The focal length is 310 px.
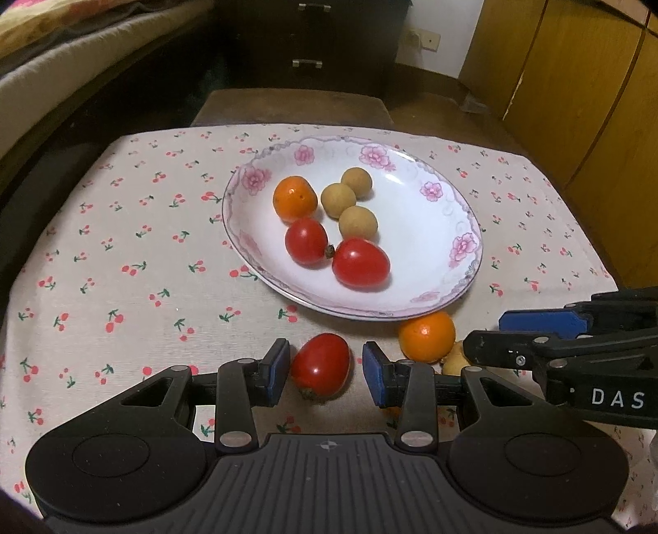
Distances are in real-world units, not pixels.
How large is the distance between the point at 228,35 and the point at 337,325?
958 mm

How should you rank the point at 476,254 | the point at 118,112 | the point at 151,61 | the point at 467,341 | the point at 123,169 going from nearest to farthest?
the point at 467,341 → the point at 476,254 → the point at 123,169 → the point at 118,112 → the point at 151,61

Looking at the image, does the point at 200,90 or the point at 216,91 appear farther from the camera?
the point at 200,90

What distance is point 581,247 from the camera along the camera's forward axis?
27.5cm

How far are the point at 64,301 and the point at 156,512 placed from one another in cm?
20.1

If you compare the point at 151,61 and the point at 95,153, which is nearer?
the point at 95,153

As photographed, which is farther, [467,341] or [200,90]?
[200,90]

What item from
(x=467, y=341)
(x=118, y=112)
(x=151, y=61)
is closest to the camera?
(x=467, y=341)

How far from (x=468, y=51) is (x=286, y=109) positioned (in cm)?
124.7

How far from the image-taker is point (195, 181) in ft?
0.827

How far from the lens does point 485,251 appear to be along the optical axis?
0.809ft

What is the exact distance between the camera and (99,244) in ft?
0.631

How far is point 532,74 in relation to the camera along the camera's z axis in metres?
0.694

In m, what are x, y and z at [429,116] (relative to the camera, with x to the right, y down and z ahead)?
(0.401, -0.633, 1.047)

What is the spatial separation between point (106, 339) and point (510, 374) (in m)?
0.269

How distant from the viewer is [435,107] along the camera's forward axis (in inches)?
44.18

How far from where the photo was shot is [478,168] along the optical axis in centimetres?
32.8

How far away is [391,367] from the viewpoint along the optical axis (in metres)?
0.114

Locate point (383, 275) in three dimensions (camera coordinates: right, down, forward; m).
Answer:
(0.034, -0.001, 0.188)

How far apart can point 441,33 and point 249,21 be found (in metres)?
0.874

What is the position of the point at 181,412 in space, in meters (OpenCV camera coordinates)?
(-0.040, 0.037, 0.071)

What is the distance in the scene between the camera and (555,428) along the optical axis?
0.051 m

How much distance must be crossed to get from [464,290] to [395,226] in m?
0.087
